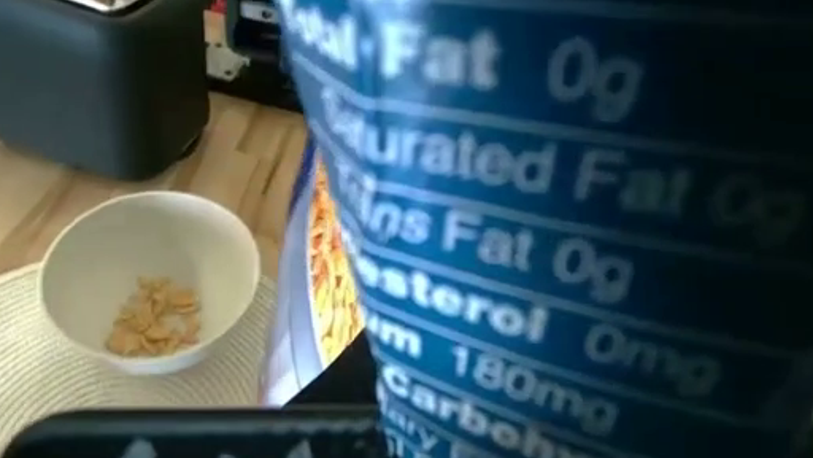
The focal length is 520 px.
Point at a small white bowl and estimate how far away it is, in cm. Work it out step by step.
Position in the image: (72, 264)
Edge pixels: (86, 212), (216, 342)
Span in the image = √((216 - 86)² + (342 - 212)²) = 184 px
True span ≈ 13.9 cm
Distance = focal length × true span / span in the image = 520 × 13.9 / 184 = 39.3 cm
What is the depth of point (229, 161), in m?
0.557
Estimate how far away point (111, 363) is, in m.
0.374
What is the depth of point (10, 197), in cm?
46.5
